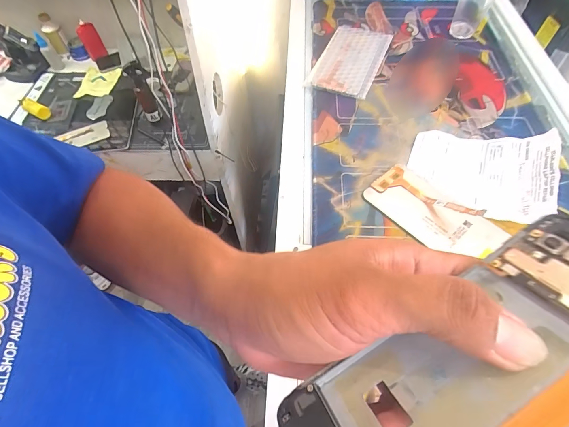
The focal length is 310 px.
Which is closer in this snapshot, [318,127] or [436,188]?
[436,188]

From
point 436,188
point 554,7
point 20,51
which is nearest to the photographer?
point 436,188

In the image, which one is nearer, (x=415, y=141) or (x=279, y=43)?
(x=415, y=141)

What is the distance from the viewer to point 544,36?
750 mm

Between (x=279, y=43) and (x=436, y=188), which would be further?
(x=279, y=43)

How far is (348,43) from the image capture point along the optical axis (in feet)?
1.620

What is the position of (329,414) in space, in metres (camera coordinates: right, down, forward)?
(0.017, 0.076, 0.118)

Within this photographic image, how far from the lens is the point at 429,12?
0.554 metres

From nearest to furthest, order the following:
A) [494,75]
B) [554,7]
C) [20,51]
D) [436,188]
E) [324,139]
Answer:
[436,188]
[324,139]
[494,75]
[554,7]
[20,51]

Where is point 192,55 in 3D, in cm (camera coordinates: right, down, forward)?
(-18.7, -31.8, 63.3)

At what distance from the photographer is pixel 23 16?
990mm

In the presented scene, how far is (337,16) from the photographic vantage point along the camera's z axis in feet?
1.819

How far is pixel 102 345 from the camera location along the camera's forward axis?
0.575 feet

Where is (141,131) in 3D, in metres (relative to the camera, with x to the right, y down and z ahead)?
(-0.377, -0.217, 0.829)

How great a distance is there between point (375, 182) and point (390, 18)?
376 mm

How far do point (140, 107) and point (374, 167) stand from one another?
689 mm

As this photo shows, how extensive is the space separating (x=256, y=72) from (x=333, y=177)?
34.16 inches

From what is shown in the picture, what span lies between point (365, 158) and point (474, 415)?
1.018ft

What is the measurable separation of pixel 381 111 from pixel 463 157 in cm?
12.3

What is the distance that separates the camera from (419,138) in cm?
39.6

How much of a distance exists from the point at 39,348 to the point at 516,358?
0.195m

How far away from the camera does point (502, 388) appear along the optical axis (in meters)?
0.109

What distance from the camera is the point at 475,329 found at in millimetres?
100
